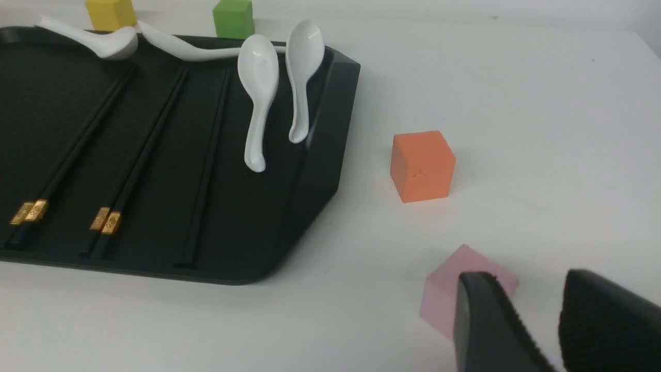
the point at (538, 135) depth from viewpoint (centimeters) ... 37
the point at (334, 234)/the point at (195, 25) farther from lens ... point at (195, 25)
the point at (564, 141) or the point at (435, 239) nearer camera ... point at (435, 239)
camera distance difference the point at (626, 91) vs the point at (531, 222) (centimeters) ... 11
